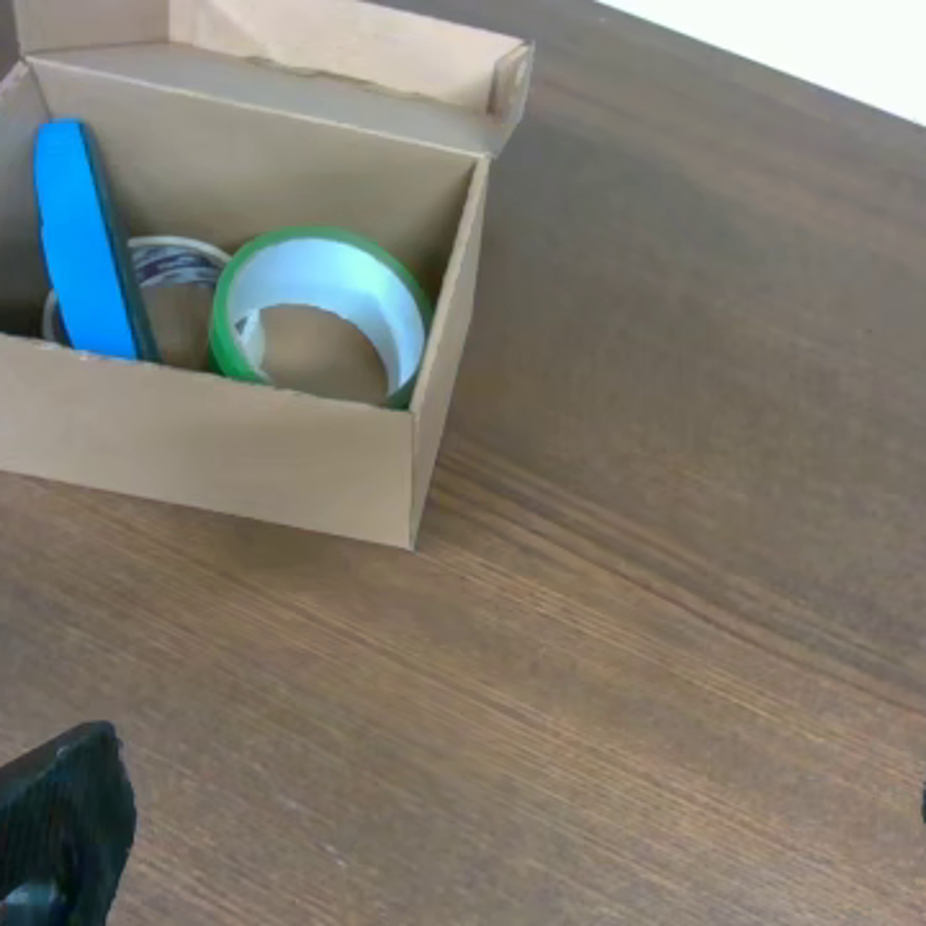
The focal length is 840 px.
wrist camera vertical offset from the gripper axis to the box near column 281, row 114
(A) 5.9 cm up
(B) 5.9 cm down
(A) 5.9 cm up
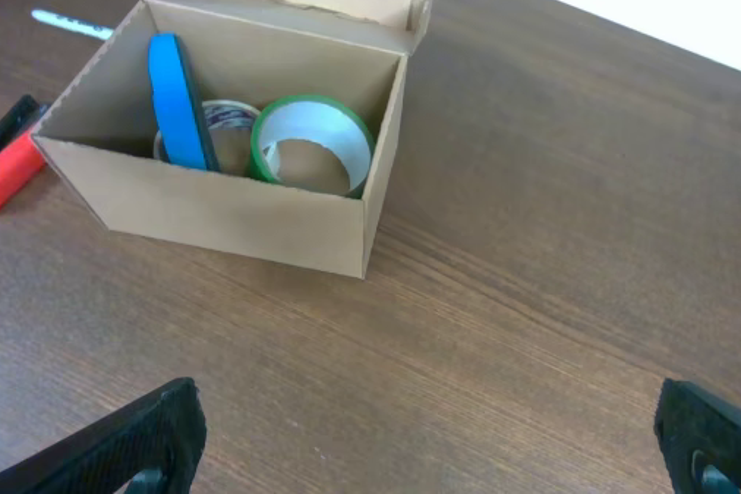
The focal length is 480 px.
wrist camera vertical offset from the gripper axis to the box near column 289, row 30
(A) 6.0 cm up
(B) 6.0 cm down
(A) 6.0 cm up
